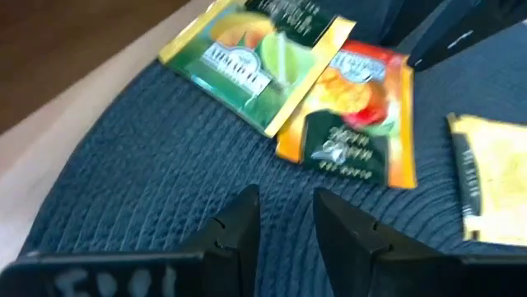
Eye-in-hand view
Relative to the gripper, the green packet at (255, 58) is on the left.
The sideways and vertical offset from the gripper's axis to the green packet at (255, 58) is 0.6 inches left and 2.1 inches up.
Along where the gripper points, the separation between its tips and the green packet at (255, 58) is 1.5 inches.
